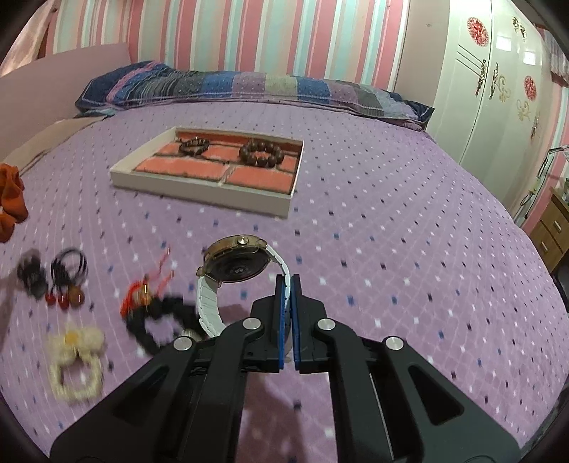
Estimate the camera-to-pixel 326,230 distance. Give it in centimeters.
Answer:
29 cm.
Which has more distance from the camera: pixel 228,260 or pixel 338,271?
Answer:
Pixel 338,271.
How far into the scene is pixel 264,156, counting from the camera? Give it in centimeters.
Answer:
41 cm.
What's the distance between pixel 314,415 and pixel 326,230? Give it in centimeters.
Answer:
22 cm.
